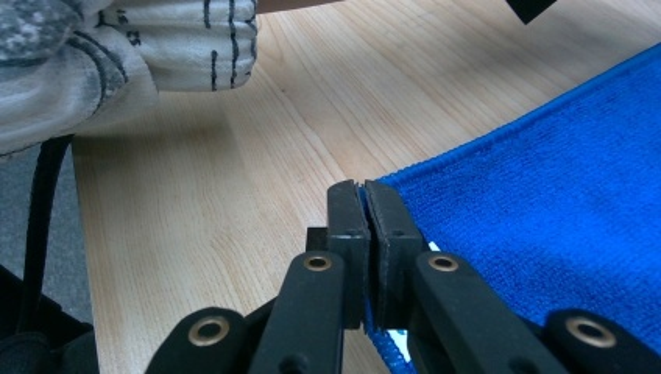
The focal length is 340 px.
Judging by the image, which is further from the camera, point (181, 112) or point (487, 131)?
point (181, 112)

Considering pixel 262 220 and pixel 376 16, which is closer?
pixel 262 220

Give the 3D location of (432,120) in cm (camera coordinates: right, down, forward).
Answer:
(5.4, -3.5, 17.9)

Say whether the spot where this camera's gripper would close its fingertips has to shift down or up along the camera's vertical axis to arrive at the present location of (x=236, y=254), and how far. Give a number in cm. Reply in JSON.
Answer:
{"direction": "down", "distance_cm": 2.2}

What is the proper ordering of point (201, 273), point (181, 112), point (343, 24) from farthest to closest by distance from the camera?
1. point (343, 24)
2. point (181, 112)
3. point (201, 273)

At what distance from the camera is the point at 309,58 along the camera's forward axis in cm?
21.4

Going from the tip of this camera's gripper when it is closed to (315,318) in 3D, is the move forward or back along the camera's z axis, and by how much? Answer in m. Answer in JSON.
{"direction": "back", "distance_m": 0.058}

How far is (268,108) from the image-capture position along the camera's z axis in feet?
0.628

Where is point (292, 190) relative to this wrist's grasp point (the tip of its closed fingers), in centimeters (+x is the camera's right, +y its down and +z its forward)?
(-2.6, -0.5, 4.8)

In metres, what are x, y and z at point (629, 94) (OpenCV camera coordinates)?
(0.160, -0.049, 0.180)

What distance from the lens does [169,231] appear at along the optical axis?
0.152 metres

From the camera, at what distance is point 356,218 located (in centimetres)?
8.4

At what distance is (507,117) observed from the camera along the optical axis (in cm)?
17.7

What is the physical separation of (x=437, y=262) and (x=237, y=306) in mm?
90

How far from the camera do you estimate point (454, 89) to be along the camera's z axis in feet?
0.625

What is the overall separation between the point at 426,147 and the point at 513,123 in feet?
0.148

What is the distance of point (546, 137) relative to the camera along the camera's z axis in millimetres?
168

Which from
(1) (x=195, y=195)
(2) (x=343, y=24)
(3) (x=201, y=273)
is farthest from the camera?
(2) (x=343, y=24)

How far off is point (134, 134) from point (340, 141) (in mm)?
114

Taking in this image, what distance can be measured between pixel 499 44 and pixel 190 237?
21.0cm

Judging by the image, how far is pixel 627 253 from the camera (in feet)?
0.396

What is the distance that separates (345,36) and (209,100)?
3.85 inches

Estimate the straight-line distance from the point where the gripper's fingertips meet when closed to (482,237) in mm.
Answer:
56

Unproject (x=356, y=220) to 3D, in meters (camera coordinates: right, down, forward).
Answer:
(0.006, 0.008, 0.083)

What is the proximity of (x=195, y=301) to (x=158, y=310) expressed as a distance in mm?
15

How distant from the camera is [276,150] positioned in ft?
0.571

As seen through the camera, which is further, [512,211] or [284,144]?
[284,144]
